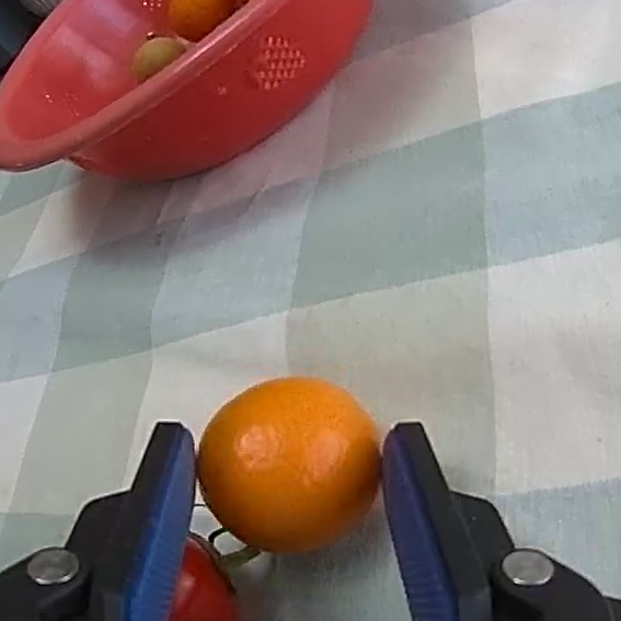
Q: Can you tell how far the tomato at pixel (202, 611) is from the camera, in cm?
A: I'd estimate 12.0 centimeters.
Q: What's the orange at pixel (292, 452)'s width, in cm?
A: Around 3.5 centimeters, I'd say.
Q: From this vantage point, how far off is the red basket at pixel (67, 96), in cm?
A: 29.5 centimeters or so.
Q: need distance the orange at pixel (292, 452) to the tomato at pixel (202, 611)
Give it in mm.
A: Straight line: 39 millimeters.
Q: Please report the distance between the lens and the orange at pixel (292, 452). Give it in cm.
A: About 11.9 centimeters.
